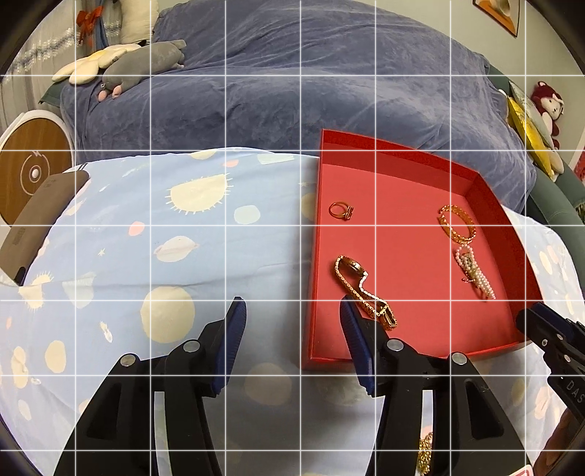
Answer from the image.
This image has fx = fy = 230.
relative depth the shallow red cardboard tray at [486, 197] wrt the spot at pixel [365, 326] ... 130 mm
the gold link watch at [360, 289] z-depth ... 161 mm
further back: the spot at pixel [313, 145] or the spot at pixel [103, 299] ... the spot at pixel [313, 145]
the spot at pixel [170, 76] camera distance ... 615 mm
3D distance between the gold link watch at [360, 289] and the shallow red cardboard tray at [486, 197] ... 241 mm
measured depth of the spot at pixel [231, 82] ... 574 mm
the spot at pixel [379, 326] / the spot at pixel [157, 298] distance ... 154 mm
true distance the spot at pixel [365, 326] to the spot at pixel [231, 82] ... 779 mm
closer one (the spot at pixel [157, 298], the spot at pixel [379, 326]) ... the spot at pixel [379, 326]
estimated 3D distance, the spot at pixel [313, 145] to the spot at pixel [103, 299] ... 659 mm
